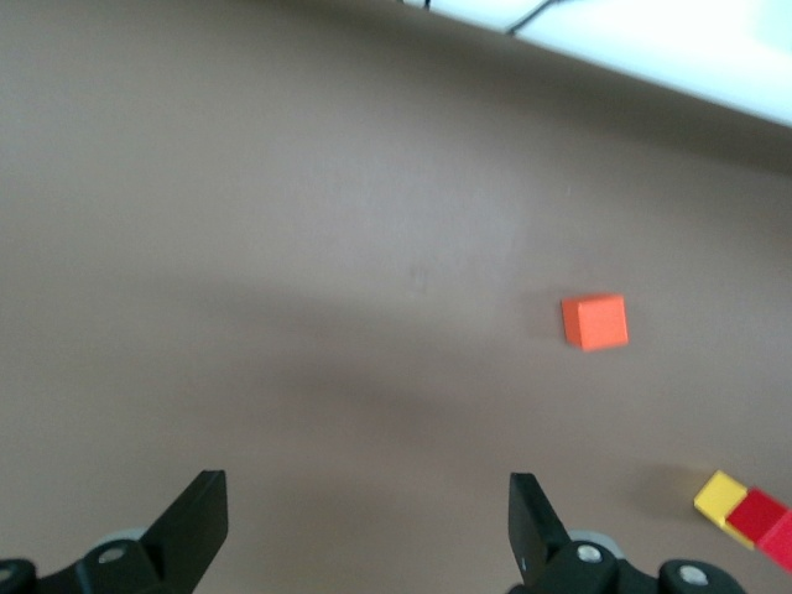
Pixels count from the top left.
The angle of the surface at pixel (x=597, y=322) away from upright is 88 degrees.
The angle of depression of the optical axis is 85 degrees.
